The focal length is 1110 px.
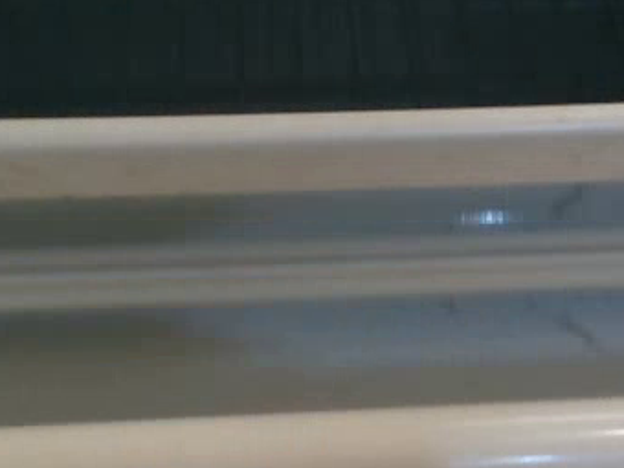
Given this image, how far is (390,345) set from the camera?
0.454 m

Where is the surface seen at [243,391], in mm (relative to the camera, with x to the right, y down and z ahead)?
(-27, 63, 438)

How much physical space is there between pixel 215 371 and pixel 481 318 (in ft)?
0.373

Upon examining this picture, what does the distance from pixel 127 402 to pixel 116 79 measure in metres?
0.136

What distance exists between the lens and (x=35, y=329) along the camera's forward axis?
1.488 feet

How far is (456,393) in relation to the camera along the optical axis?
0.439m

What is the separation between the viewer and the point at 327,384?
1.446 feet

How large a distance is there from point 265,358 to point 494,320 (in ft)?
0.322

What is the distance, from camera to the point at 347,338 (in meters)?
0.456

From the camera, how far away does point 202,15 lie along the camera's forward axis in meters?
0.495

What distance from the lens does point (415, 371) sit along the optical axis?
0.446 m

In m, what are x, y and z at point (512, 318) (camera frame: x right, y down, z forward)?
(0.085, 0.036, 0.464)

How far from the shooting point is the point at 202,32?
48.9 cm

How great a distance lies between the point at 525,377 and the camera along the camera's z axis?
0.447 m

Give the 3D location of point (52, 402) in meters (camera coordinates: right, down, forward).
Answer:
(-0.101, 0.066, 0.433)

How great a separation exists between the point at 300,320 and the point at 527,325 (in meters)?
0.095
